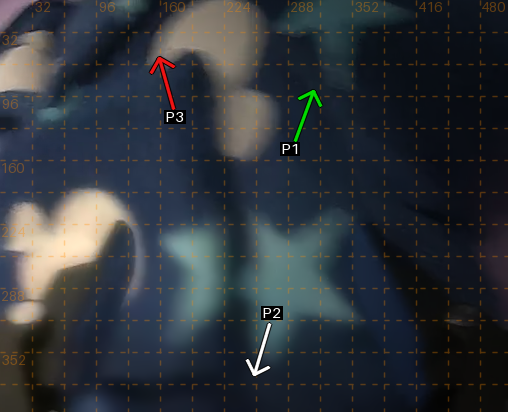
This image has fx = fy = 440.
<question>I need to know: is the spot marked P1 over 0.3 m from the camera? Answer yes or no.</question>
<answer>No.</answer>
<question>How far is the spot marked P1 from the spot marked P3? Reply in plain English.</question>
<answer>Straight-line distance, the spot marked P1 to the spot marked P3: 0.092 m.</answer>
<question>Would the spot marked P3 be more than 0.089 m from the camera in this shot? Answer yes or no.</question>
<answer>Yes.</answer>
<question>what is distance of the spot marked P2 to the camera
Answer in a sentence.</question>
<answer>The distance from the camera to the spot marked P2 comes out to 0.140 m.</answer>
